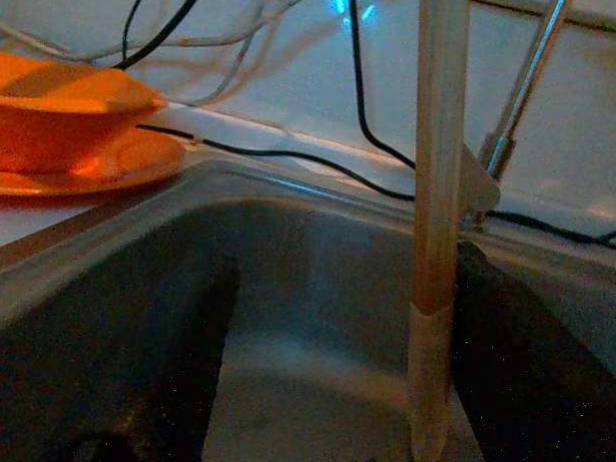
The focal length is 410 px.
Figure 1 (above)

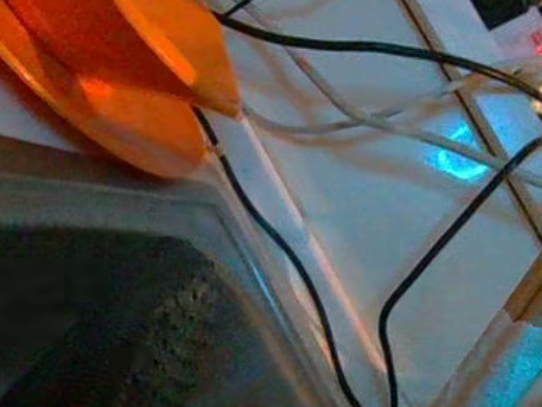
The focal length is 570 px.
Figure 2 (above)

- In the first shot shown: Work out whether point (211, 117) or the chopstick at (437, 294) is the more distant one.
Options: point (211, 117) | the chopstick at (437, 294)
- point (211, 117)
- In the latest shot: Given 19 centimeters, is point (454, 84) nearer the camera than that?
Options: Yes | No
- No
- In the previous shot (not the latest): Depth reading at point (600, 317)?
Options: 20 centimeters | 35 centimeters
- 35 centimeters
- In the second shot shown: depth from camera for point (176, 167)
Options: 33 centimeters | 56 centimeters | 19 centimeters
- 33 centimeters
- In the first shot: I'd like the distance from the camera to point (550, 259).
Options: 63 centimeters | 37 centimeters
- 37 centimeters
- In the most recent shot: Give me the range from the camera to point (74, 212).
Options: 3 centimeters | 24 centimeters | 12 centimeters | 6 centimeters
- 24 centimeters
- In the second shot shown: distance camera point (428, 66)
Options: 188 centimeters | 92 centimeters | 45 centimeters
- 45 centimeters
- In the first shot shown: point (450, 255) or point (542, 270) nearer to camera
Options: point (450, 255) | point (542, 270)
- point (450, 255)
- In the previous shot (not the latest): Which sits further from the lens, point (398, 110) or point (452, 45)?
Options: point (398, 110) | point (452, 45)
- point (398, 110)
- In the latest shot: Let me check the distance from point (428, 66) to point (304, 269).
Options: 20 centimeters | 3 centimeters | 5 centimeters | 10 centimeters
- 20 centimeters
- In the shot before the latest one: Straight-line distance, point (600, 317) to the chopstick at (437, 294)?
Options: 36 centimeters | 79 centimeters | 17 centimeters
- 36 centimeters
